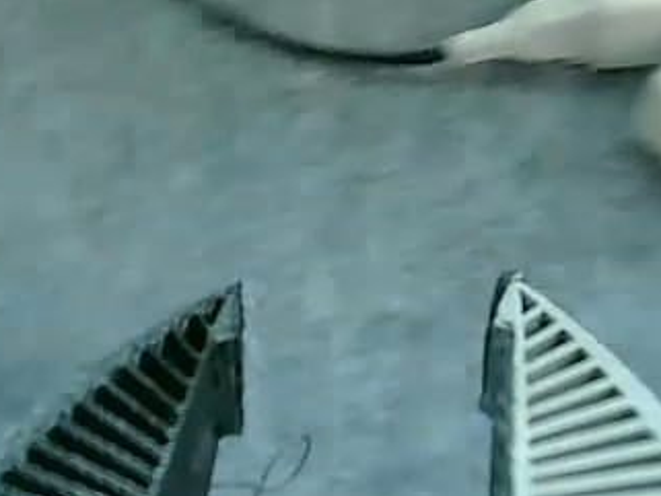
Does the gap between the lens and the point at <629, 309> exceed 40 centimetres?
A. Yes B. No
-> B. No
What's the range from the camera to the point at <151, 23>?
A. 100.2 centimetres B. 192.7 centimetres C. 27.1 centimetres D. 52.1 centimetres
-> C. 27.1 centimetres
depth from camera for the point at <505, 219>
A. 15.5 centimetres B. 35.1 centimetres C. 23.4 centimetres
-> C. 23.4 centimetres
What's the camera's distance to the point at <441, 266>?
A. 12.5 centimetres B. 22.5 centimetres
-> B. 22.5 centimetres
Range to the point at <647, 190>?
A. 13.5 centimetres B. 42.5 centimetres C. 23.9 centimetres D. 75.5 centimetres
-> C. 23.9 centimetres
How far does the camera sit from the point at <71, 433>?
A. 9.7 centimetres B. 4.0 centimetres C. 15.2 centimetres D. 6.2 centimetres
-> A. 9.7 centimetres
Guess how far the point at <211, 48> is from the lens.
A. 26.5 centimetres B. 45.1 centimetres C. 15.6 centimetres D. 76.7 centimetres
-> A. 26.5 centimetres
If you stretched a string from the point at <71, 433> straight to the point at <441, 266>, how long would it be?
A. 13.9 centimetres B. 33.5 centimetres C. 21.6 centimetres D. 51.9 centimetres
-> A. 13.9 centimetres
